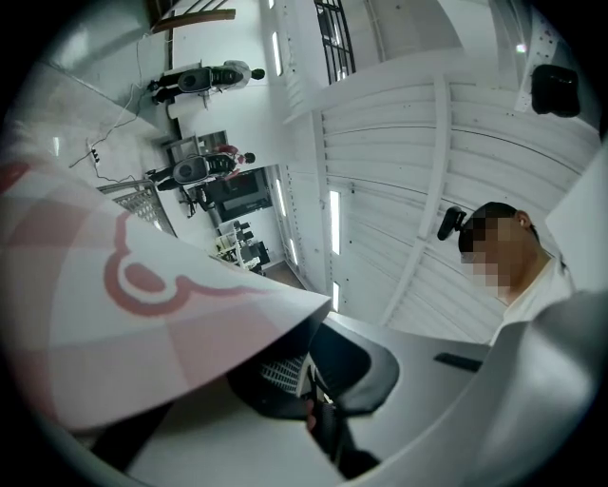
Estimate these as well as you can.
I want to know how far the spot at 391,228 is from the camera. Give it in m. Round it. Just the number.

1.87

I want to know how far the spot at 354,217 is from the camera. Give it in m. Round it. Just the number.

2.43

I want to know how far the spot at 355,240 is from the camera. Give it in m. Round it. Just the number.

2.62

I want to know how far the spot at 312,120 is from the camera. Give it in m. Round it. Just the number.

2.02

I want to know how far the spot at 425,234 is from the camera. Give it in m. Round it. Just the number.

1.31

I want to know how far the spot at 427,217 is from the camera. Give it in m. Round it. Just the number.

1.22

